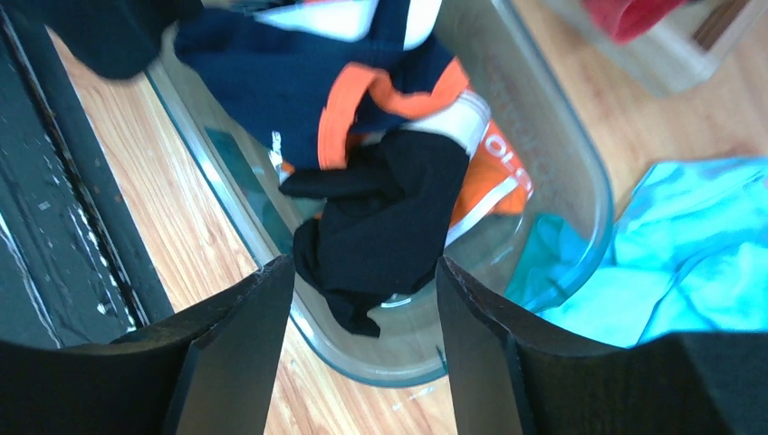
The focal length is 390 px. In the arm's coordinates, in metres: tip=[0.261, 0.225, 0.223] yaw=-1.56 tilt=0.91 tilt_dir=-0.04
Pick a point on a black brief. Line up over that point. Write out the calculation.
Black brief: at (389, 207)
Where the gripper would land: (362, 250)
Offset right in the image ~ 0.017 m
Offset up in the image ~ 0.028 m
Image right, in the arm's axes = (cos(yaw), sin(yaw)) = (cos(-1.56), sin(-1.56)) = (0.011, -1.000)
Image up, in the arm's axes = (-sin(yaw), cos(yaw)) = (1.000, 0.011)
Move = offset right * image right + offset up * image up = 0.017 * (0.011, -1.000) + 0.028 * (1.000, 0.011) = (0.028, -0.017) m
Goal = tip + move = (0.261, 0.225) + (0.028, -0.017) = (0.289, 0.208) m
Distance to move = sqrt(0.028**2 + (-0.017)**2) = 0.033 m
Lined up before the move (within 0.02 m)? 0.033 >= 0.02, so no
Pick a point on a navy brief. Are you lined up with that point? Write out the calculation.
Navy brief: at (272, 82)
Where the gripper would land: (362, 250)
Offset right in the image ~ -0.058 m
Offset up in the image ~ 0.110 m
Image right, in the arm's axes = (cos(yaw), sin(yaw)) = (cos(-1.56), sin(-1.56)) = (0.011, -1.000)
Image up, in the arm's axes = (-sin(yaw), cos(yaw)) = (1.000, 0.011)
Move = offset right * image right + offset up * image up = -0.058 * (0.011, -1.000) + 0.110 * (1.000, 0.011) = (0.109, 0.059) m
Goal = tip + move = (0.261, 0.225) + (0.109, 0.059) = (0.370, 0.284) m
Distance to move = sqrt(0.109**2 + 0.059**2) = 0.124 m
Lined up (within 0.02 m)? 0.124 >= 0.02, so no
